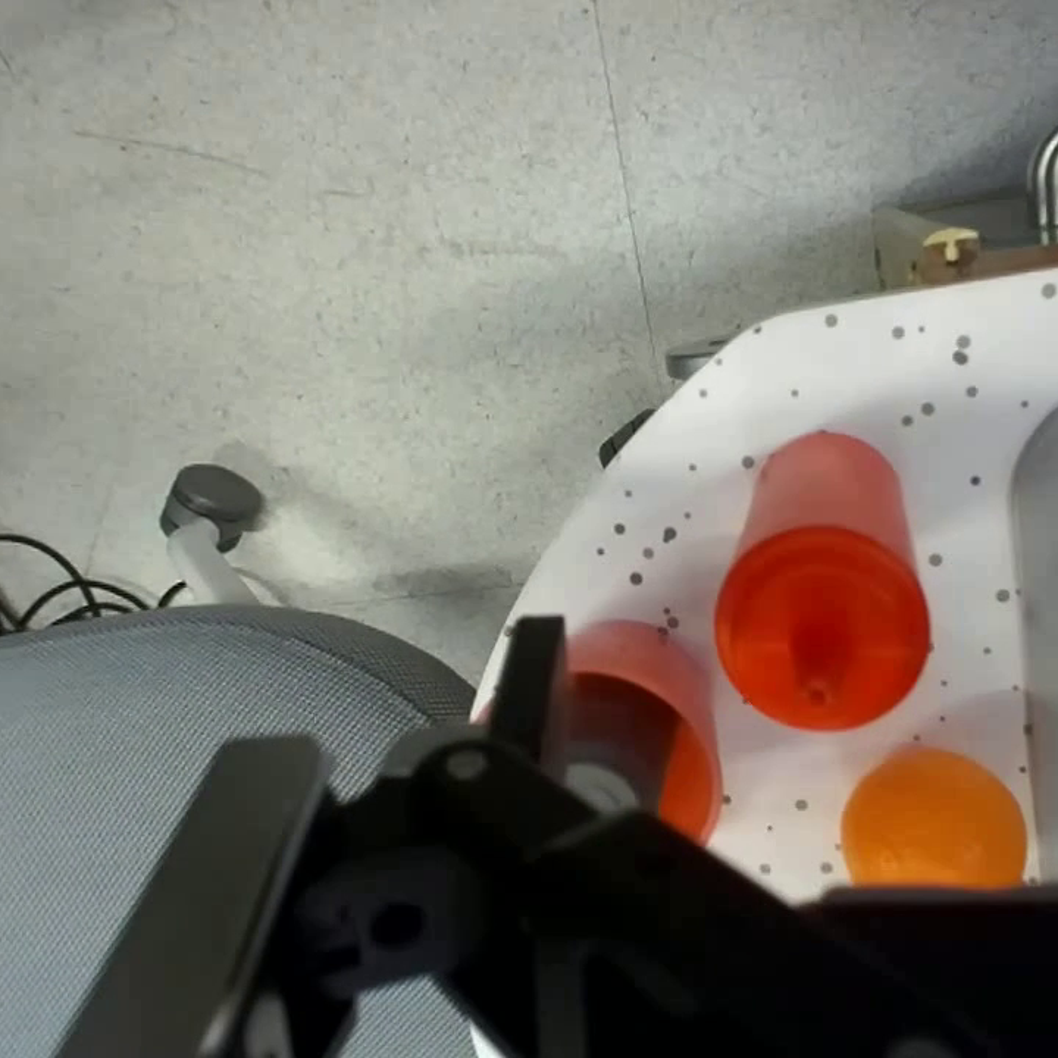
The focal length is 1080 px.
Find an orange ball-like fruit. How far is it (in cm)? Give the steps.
Position in the image: (933, 832)
Endpoints: (842, 815), (1023, 820)
Span in the image = √((1023 − 842)² + (820 − 815)²) = 181 px
Physical span ≈ 4.0 cm
Depth = focal length × physical span / span in the image = 1080 × 4.0 / 181 = 23.9 cm
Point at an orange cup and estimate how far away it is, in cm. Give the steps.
Position in the image: (822, 612)
Endpoints: (717, 605), (912, 562)
Span in the image = √((912 − 717)² + (605 − 562)²) = 200 px
Physical span ≈ 3.2 cm
Depth = focal length × physical span / span in the image = 1080 × 3.2 / 200 = 17.3 cm
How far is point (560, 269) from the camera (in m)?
0.820
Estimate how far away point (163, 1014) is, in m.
0.075
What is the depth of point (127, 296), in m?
0.886
